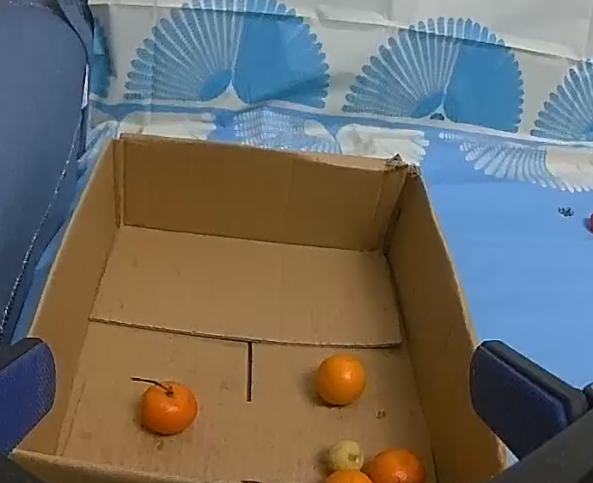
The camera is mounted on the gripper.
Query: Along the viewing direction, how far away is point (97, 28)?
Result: Approximately 30.2 inches.
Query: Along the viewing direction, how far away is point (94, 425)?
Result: Approximately 16.8 inches.
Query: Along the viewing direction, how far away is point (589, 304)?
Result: Approximately 25.3 inches.
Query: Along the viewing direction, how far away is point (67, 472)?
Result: Approximately 11.6 inches.
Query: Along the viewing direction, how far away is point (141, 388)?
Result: Approximately 18.3 inches.
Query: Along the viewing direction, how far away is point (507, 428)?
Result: Approximately 4.7 inches.
